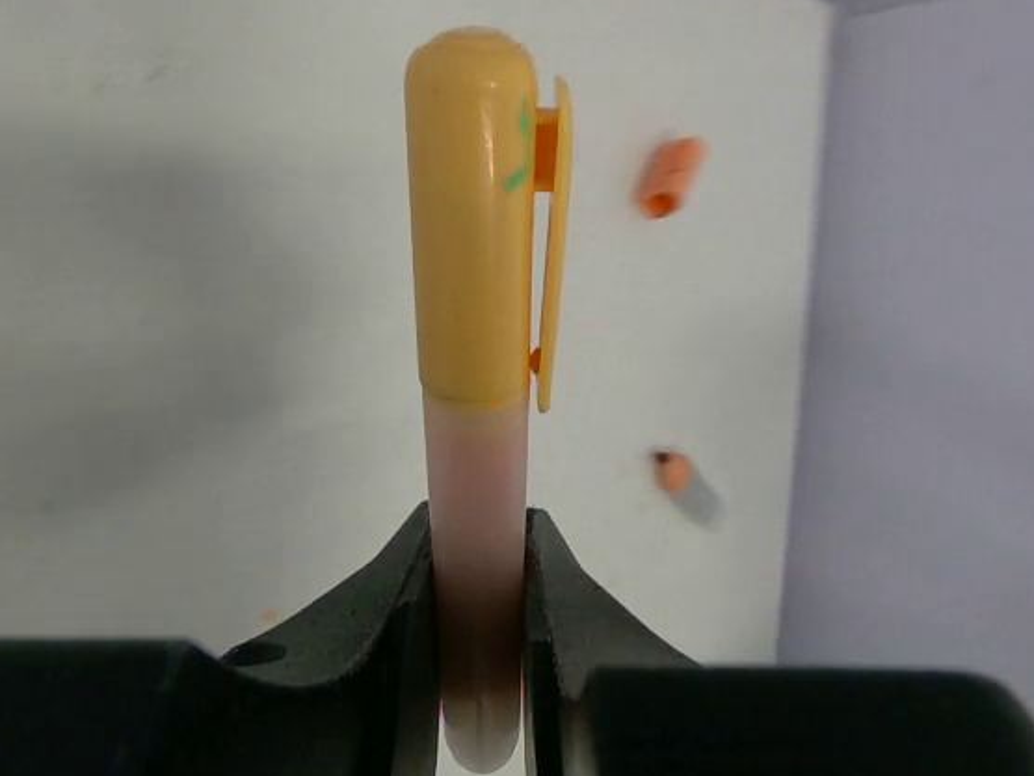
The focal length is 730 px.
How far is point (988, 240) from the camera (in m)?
0.559
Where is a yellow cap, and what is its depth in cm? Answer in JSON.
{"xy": [486, 149], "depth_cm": 7.9}
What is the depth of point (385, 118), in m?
0.231
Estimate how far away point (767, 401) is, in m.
0.549
